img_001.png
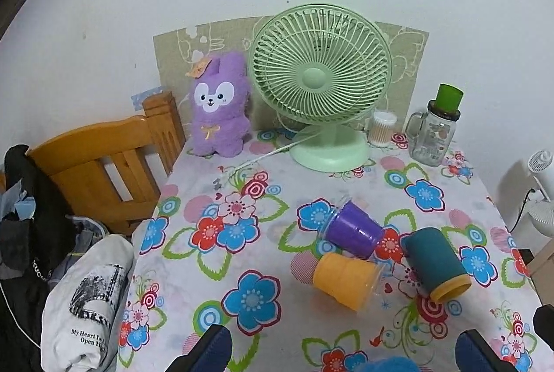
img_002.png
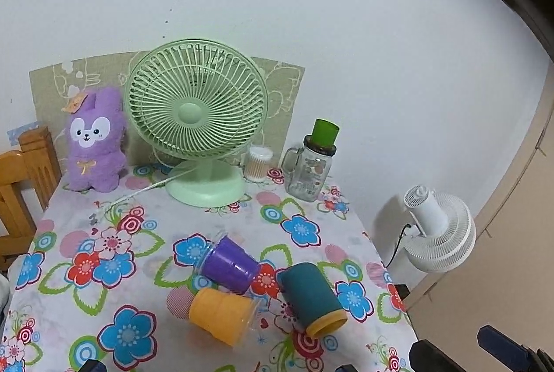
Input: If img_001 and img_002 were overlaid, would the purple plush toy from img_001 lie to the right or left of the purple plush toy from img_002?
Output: Right.
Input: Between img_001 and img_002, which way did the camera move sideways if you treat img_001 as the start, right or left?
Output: Right.
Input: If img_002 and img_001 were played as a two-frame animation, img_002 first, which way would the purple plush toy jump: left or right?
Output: Right.
